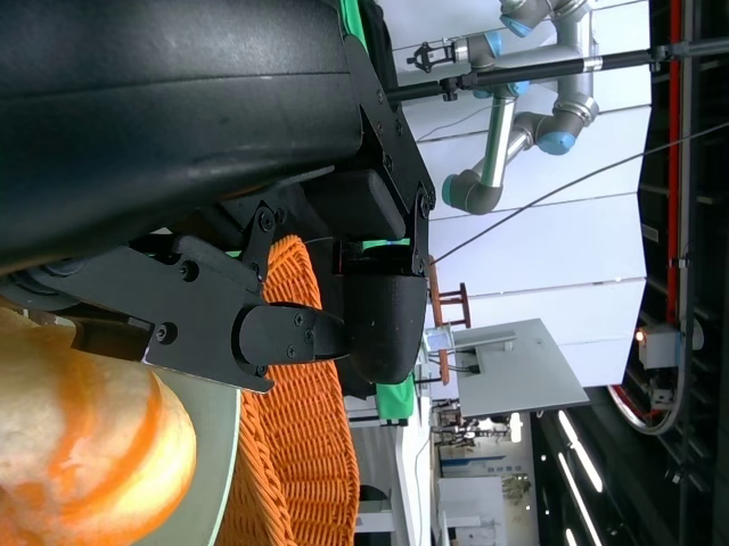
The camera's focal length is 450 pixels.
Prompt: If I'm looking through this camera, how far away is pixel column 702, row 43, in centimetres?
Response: 73.0 centimetres

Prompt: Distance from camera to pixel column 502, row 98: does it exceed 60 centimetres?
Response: yep

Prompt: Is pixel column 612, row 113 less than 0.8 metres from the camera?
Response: nope

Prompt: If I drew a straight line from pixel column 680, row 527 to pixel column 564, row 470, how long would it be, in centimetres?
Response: 132.5 centimetres

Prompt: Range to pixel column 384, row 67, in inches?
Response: 45.8 inches

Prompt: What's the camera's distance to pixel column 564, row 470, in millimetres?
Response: 5696 millimetres

